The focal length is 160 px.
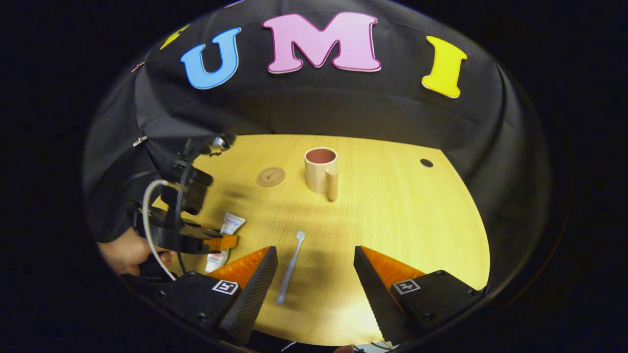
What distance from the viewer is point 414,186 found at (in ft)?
1.227

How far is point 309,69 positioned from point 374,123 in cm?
32.2

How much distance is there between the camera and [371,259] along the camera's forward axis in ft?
0.361

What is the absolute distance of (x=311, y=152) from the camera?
0.383 metres

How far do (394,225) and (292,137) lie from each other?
57.3cm

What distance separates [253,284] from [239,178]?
1.452ft

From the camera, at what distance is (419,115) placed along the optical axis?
0.434 meters

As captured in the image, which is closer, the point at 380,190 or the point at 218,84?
the point at 380,190

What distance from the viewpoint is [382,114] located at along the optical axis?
0.479 m

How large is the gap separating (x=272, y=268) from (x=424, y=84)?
0.640 metres

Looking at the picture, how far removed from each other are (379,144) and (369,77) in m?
0.298

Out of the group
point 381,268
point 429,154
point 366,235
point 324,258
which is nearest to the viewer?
point 381,268

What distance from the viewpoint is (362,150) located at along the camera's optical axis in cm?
53.4

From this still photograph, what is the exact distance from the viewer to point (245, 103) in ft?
1.695

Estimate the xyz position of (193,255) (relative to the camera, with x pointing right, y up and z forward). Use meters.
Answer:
(-0.281, -0.198, 0.243)

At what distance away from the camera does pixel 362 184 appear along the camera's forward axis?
0.399 metres

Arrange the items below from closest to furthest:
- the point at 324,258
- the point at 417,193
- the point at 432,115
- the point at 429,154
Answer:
1. the point at 324,258
2. the point at 417,193
3. the point at 432,115
4. the point at 429,154

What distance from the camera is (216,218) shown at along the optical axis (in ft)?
1.098

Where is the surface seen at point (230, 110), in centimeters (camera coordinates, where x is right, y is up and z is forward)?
(-36.3, 35.0, 55.3)

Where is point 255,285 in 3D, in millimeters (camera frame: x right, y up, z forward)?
(-38, -76, 75)

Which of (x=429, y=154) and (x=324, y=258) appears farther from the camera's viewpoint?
(x=429, y=154)

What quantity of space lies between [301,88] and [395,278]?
1.876 feet

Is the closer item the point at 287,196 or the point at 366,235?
the point at 366,235
